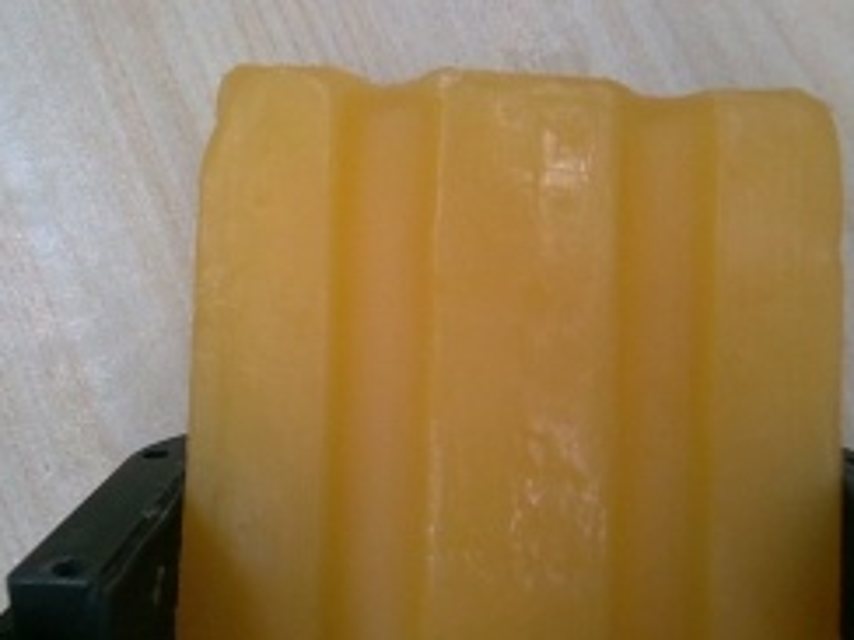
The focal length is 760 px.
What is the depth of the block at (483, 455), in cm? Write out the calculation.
Actual size ≈ 6.2 cm
Endpoints: (190, 452), (841, 459)
Size in pixels = √((841 - 190)² + (459 - 452)²) = 651 px
Depth = focal length × actual size / size in pixels = 760 × 6.2 / 651 = 7.2 cm
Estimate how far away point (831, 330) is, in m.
0.072
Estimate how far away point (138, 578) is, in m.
0.065
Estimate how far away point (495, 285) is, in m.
0.069
